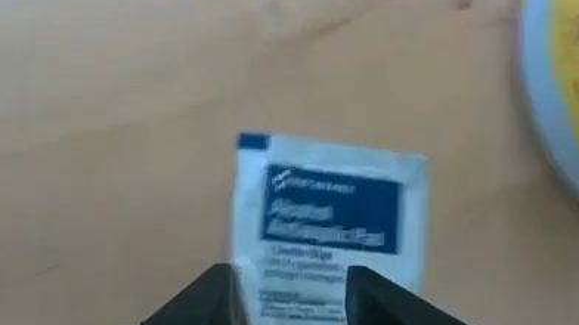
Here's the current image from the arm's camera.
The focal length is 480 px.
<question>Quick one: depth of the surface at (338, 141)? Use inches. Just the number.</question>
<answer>4.9</answer>
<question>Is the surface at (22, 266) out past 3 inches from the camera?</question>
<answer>yes</answer>
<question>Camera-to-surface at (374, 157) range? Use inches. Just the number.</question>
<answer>5.0</answer>
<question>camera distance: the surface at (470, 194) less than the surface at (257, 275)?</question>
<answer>no</answer>
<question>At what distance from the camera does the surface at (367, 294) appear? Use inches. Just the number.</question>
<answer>3.5</answer>
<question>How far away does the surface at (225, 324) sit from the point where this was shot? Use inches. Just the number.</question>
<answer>3.4</answer>
